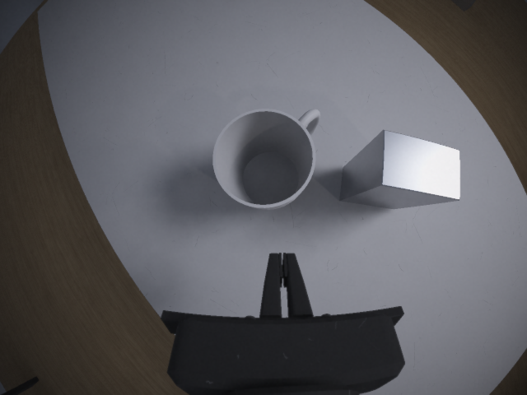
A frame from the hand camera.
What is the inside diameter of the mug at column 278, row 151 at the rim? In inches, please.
3
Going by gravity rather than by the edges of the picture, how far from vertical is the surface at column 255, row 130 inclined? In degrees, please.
2
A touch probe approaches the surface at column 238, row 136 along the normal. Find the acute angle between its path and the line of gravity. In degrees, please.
89
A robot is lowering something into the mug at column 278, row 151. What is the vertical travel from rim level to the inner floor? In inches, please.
4
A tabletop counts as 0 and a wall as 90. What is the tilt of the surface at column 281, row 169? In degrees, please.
0
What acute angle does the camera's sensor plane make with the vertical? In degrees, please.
83
